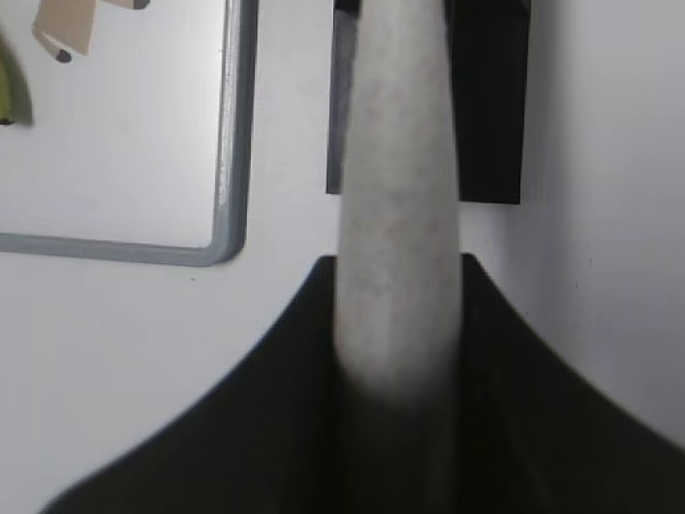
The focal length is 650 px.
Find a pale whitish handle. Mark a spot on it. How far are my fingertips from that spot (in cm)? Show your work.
Where the fingertips would meet: at (398, 307), depth ≈ 12.1 cm
Pale whitish handle: at (397, 315), depth ≈ 8.8 cm
Forward = object depth - fingertip depth = 8.8 - 12.1 = -3.3 cm
Right of the fingertips ≈ 0.0 cm
Down from the fingertips ≈ -0.6 cm
Straight-line distance = sqrt(forward^2 + right^2 + down^2) = sqrt((-3.3)^2 + 0.0^2 + (-0.6)^2) = 3.4 cm
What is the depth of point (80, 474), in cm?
28.1
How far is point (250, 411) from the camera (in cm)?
7.2
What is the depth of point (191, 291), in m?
0.27
